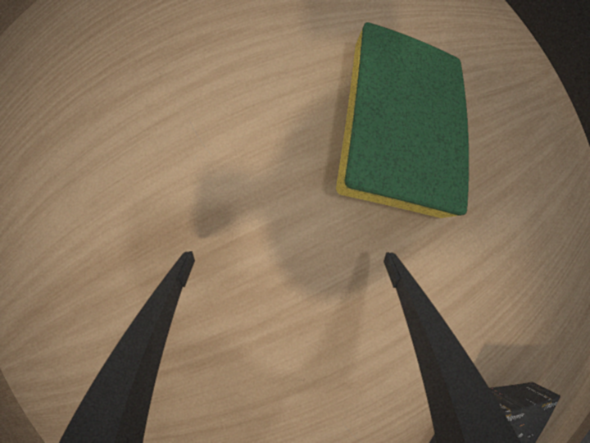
Query: How far apart are the fingertips and the sponge at pixel x=406, y=126?
A) 15.4 centimeters B) 8.9 centimeters C) 26.5 centimeters
Result: B)
Query: Give the along-axis distance from the fingertip plane to the surface at x=546, y=106.
A) 5.9 centimeters B) 11.2 centimeters
Result: B)
Query: How far apart are the jaw tips and the surface at x=419, y=50?
A) 2.3 centimeters B) 8.0 centimeters C) 4.3 centimeters D) 14.8 centimeters
Result: D)
Query: Give me the range from the camera to the surface at x=195, y=13.
A) 8.8 centimeters B) 3.3 centimeters C) 14.3 centimeters D) 5.4 centimeters
Result: C)
Query: By how much, and which way, is the surface at x=195, y=13 off to the side of the gripper?
A) 7.1 centimeters right B) 7.1 centimeters left
Result: B)
